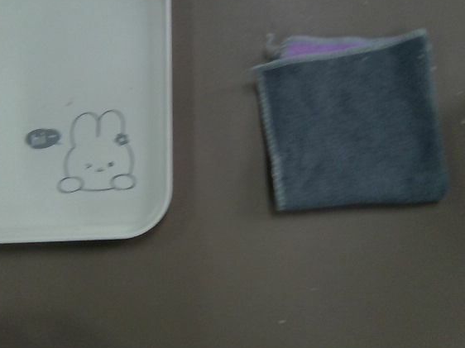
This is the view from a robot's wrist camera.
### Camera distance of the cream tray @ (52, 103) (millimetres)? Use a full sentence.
The distance between the lens and the cream tray @ (52, 103) is 305 mm.

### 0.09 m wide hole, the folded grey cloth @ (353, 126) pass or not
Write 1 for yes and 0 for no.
0

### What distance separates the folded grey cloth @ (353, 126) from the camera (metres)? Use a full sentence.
Along the camera's viewing axis, the folded grey cloth @ (353, 126) is 0.275 m out.

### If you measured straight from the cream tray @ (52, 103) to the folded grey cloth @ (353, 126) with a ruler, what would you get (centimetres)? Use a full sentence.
Between the cream tray @ (52, 103) and the folded grey cloth @ (353, 126), the distance is 23.1 cm.

